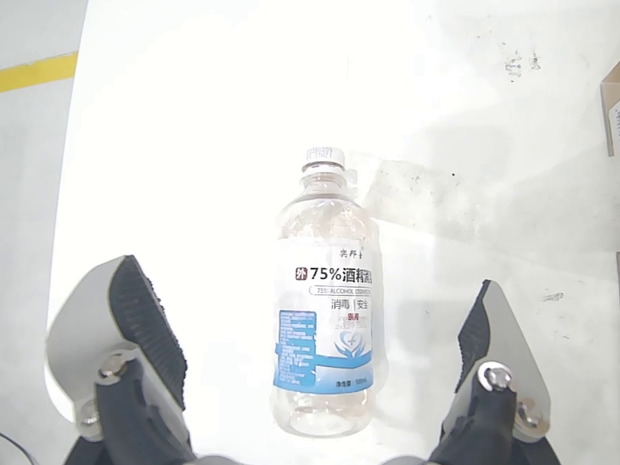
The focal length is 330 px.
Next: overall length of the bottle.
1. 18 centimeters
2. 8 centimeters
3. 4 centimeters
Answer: 1.
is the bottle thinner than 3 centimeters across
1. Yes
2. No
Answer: 2.
